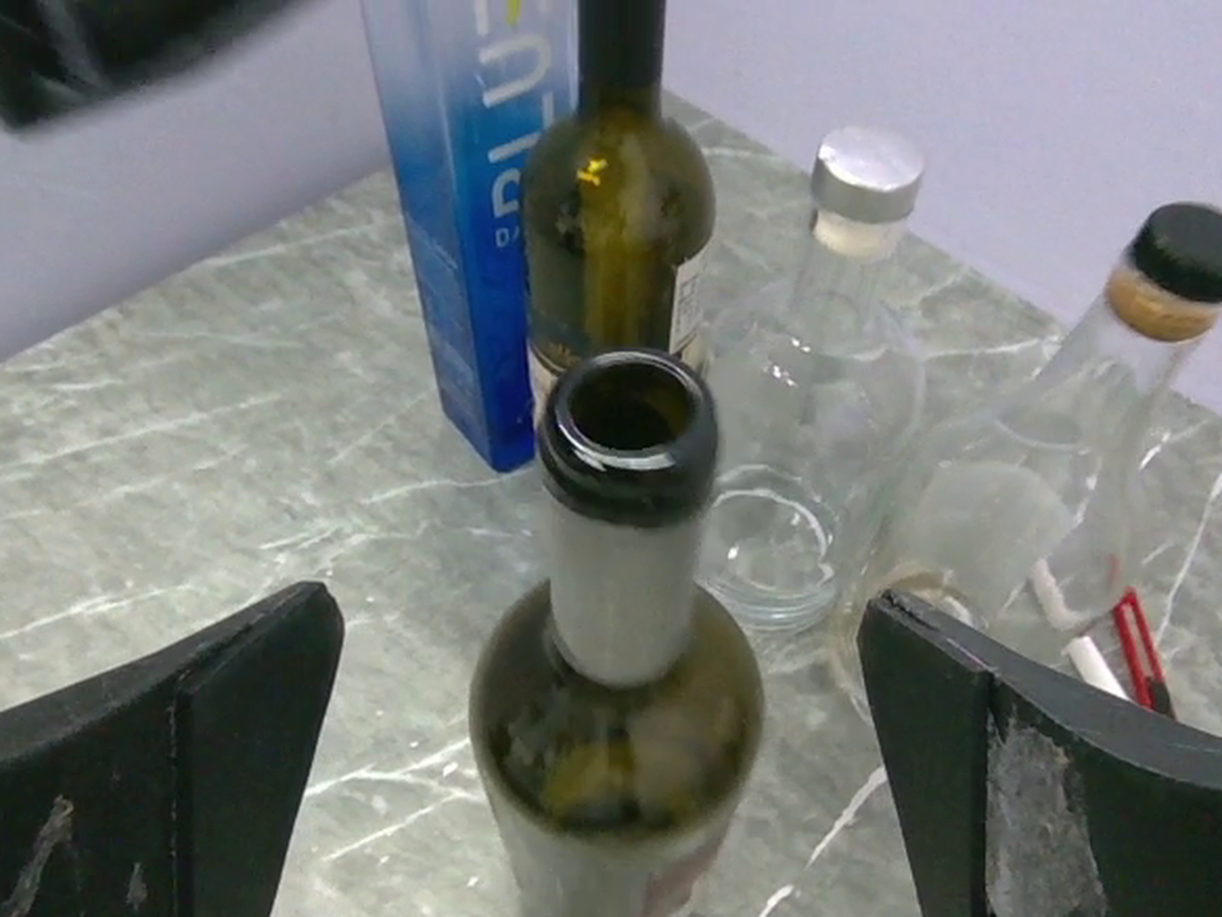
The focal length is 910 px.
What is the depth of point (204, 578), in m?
0.447
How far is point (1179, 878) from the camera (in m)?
0.063
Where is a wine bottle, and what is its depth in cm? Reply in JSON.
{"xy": [614, 689], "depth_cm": 19.0}
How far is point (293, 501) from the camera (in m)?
0.475
